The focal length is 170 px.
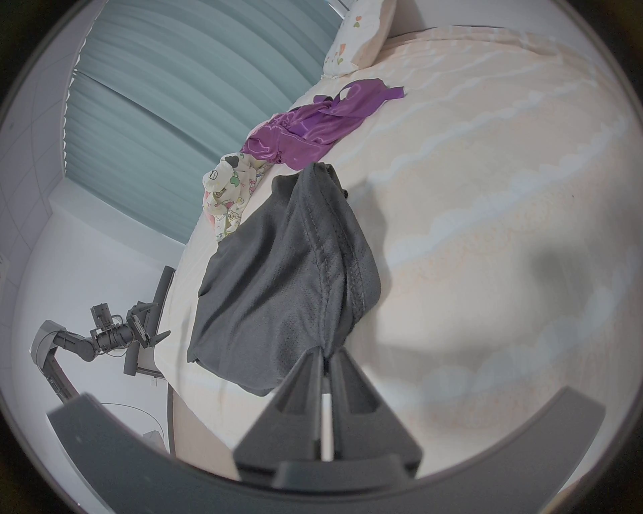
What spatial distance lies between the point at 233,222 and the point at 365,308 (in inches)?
14.63

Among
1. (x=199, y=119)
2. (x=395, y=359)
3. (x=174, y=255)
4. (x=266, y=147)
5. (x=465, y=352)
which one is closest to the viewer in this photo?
(x=465, y=352)

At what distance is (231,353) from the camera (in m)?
0.152

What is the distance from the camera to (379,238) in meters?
0.118

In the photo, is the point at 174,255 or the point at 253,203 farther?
the point at 174,255

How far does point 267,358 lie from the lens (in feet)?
0.399

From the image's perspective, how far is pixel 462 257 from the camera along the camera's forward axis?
7.7 centimetres

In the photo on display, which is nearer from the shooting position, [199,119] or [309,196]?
[309,196]

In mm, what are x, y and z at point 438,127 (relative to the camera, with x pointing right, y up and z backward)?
(108, 119, -117)

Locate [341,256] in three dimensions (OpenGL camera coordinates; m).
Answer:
(0.012, 0.001, -0.103)

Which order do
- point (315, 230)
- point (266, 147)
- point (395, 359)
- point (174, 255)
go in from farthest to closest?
point (174, 255), point (266, 147), point (315, 230), point (395, 359)

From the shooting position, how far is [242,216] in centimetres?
39.0

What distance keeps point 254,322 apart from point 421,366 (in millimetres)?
131

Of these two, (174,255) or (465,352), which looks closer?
(465,352)

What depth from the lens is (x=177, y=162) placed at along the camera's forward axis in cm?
134.0

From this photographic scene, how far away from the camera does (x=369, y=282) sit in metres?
0.097

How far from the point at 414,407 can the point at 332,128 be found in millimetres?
307

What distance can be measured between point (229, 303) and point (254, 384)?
0.096 m

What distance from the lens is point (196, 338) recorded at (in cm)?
21.2

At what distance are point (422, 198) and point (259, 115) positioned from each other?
1.653 m

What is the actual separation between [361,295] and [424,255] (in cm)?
4.4

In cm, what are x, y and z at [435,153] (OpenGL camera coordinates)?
(9.2, 8.4, -11.1)

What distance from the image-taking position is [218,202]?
0.366m
